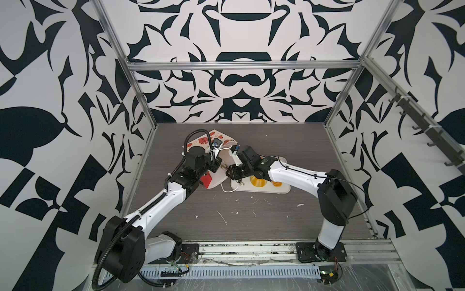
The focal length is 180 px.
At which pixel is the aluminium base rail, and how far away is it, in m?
(382, 252), 0.769 m
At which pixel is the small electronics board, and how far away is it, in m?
(330, 272), 0.712 m
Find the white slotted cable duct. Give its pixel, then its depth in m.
(146, 273), 0.711 m
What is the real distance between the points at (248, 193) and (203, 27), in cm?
80.9
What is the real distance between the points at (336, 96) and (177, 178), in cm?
104.8
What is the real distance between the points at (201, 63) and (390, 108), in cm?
90.1
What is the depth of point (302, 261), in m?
0.728
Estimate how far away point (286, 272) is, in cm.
71.2
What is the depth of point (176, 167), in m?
0.640
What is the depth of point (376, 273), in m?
0.710
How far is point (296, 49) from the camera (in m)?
0.908
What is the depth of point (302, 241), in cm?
78.5
